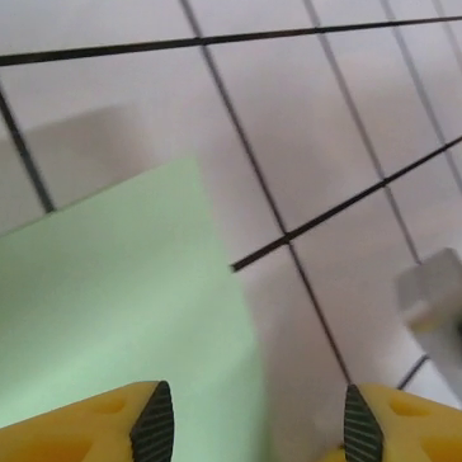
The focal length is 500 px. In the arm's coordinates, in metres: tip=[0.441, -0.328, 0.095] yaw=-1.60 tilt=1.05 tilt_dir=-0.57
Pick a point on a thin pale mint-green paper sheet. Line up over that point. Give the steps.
Thin pale mint-green paper sheet: at (114, 292)
Going straight down, the gripper lands at: (71, 409)
Gap right in the picture ≈ 0.010 m
Gap up in the picture ≈ 0.038 m
Picture right, in the arm's axes = (cos(yaw), sin(yaw)) = (cos(-1.60), sin(-1.60)) = (-0.029, -1.000)
Picture up, in the arm's axes = (-sin(yaw), cos(yaw)) = (1.000, -0.029)
Move = gap right · picture right + gap up · picture up = 0.010 · (-0.029, -1.000) + 0.038 · (1.000, -0.029) = (0.038, -0.011) m
Target = tip + move = (0.441, -0.328) + (0.038, -0.011) = (0.479, -0.339) m
Length of the move = √(0.038² + (-0.011)²) = 0.040 m
Already lined up (within 0.02 m)? 0.040 ≥ 0.02, so no
